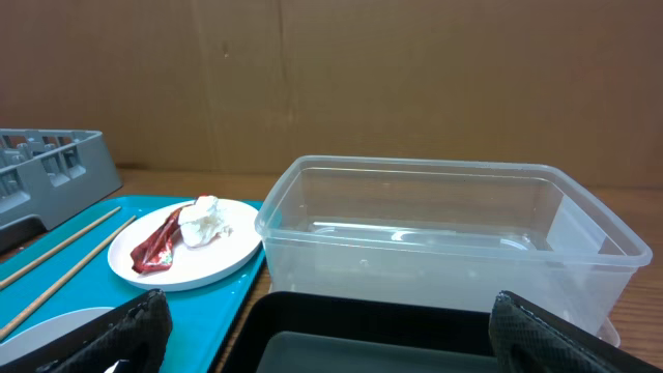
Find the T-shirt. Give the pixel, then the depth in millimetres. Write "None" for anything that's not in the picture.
None
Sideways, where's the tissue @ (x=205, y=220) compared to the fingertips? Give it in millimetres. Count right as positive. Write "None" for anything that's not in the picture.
-157
